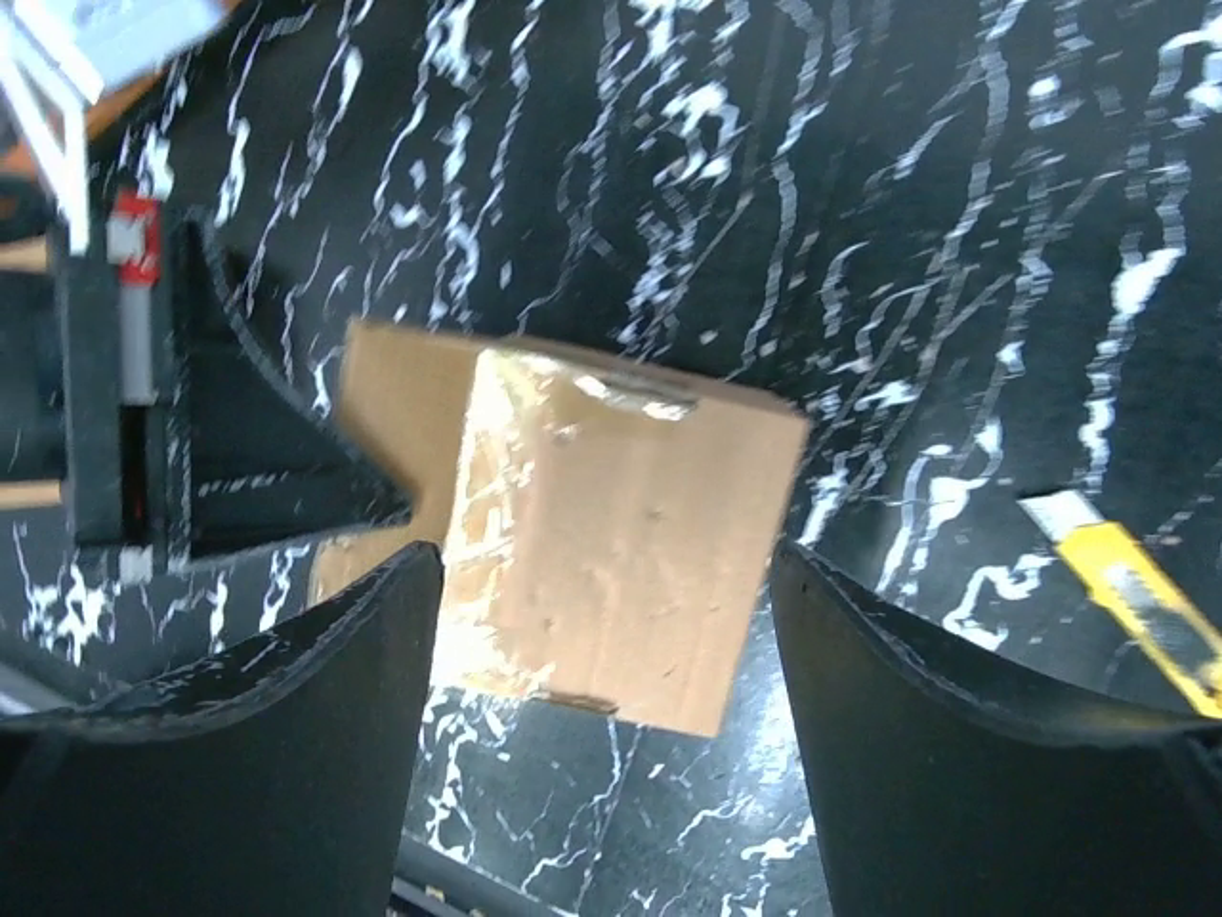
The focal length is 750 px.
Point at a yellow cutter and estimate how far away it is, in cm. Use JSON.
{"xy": [1121, 577], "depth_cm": 28.5}
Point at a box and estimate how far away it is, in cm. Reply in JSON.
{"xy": [604, 495], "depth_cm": 23.0}
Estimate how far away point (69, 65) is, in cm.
16.2
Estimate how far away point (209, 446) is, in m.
0.214
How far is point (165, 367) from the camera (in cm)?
18.6
